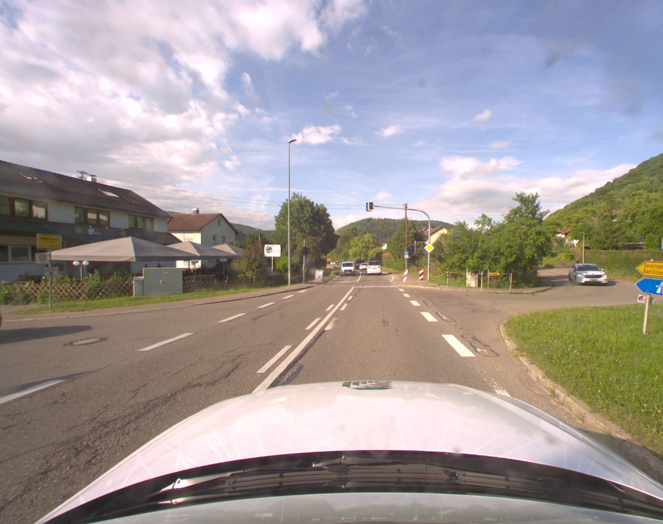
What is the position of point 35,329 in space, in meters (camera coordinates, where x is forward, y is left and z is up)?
(10.25, 8.92, -2.03)

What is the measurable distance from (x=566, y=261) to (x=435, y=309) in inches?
1789

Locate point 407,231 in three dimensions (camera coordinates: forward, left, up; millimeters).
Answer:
(45148, -11838, 4610)

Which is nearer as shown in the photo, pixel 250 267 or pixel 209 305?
pixel 209 305

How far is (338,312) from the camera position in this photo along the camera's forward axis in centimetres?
971

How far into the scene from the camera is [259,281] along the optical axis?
23.2 m

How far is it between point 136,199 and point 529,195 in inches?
1539

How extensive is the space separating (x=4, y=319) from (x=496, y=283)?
21545 millimetres

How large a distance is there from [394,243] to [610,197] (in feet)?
91.1

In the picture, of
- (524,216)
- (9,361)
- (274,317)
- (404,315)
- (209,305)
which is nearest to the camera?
(9,361)

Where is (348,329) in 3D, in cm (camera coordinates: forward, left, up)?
(720, -46, -158)

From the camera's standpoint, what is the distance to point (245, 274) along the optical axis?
89.1ft

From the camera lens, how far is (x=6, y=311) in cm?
859

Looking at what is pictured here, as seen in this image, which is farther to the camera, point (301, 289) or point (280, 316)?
point (301, 289)

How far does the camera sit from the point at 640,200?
44264 millimetres

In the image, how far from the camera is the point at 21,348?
7416 millimetres

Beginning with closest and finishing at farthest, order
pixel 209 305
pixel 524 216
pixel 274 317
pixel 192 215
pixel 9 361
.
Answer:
1. pixel 9 361
2. pixel 274 317
3. pixel 209 305
4. pixel 524 216
5. pixel 192 215

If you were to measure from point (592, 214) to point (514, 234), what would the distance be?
45867mm

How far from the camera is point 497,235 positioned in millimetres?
20128

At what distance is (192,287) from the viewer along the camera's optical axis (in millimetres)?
19347

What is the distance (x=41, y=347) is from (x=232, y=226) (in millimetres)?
45941

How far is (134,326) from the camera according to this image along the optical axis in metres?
9.53

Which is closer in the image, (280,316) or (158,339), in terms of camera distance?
(158,339)
